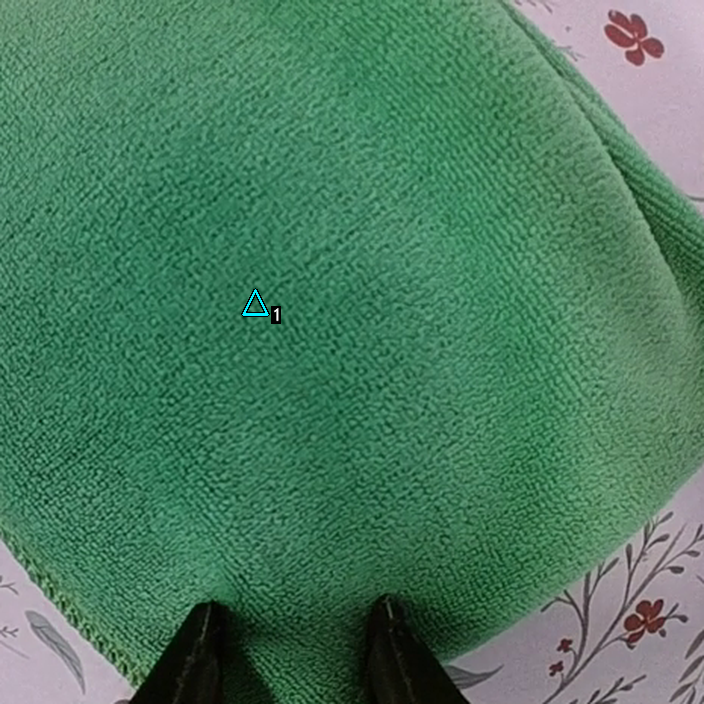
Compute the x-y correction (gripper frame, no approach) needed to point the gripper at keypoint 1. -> Left by 0.7 cm, up by 5.8 cm
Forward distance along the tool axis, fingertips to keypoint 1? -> Approximately 2.4 cm
